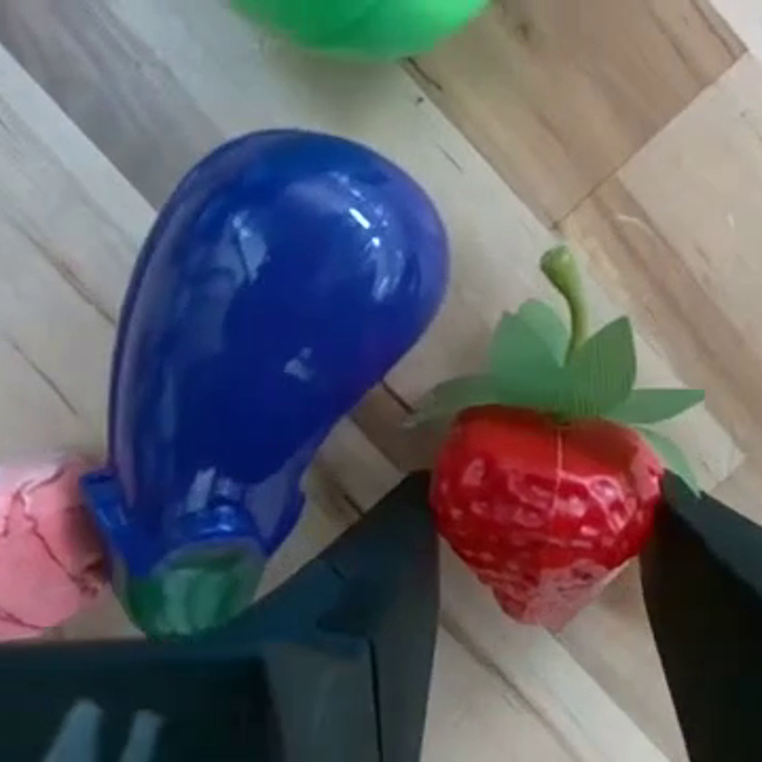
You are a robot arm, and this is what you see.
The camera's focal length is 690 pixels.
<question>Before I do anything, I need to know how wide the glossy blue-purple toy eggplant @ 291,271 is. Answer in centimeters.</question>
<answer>Something like 3.1 cm.</answer>
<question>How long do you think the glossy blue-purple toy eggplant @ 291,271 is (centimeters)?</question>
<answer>Roughly 6.2 cm.</answer>
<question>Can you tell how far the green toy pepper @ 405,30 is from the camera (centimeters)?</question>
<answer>Depth: 8.9 cm.</answer>
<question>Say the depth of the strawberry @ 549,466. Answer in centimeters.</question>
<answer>Around 8.9 cm.</answer>
